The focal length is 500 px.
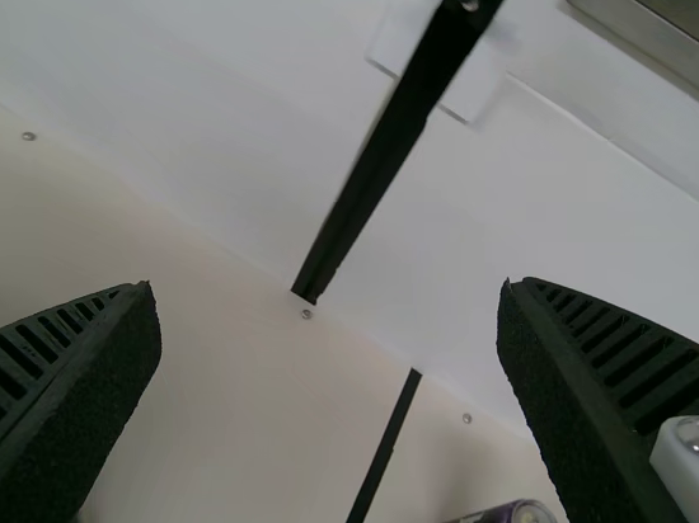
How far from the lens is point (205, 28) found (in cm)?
46.0

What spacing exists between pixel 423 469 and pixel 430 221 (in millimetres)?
309

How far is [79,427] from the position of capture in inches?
3.17

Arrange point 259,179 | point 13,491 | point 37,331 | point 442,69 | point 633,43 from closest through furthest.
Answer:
point 13,491, point 37,331, point 442,69, point 633,43, point 259,179

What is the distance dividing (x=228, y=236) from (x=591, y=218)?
0.434 m

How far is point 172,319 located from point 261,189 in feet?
0.613

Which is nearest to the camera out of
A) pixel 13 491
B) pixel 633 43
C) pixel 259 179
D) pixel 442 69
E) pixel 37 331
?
pixel 13 491

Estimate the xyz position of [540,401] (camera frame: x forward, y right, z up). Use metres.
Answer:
(0.089, 0.035, -0.026)

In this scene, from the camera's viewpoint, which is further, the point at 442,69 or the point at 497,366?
the point at 497,366

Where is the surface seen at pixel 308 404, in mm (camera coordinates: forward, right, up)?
(597, -49, -171)

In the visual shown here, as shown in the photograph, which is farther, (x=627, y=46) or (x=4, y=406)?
(x=627, y=46)

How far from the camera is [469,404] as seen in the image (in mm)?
675

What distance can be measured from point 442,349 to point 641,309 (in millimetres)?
237

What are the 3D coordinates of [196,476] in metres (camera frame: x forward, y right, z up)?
(0.511, -0.156, -0.220)

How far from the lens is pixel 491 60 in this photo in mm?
369

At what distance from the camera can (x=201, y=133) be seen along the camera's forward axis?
555 millimetres

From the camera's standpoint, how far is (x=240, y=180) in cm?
57.8

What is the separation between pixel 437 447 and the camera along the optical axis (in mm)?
626

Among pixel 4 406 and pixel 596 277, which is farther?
pixel 596 277

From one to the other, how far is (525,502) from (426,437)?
181 mm

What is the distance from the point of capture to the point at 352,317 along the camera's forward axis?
66.1 cm

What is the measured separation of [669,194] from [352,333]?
16.14 inches

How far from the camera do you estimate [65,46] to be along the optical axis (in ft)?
1.810
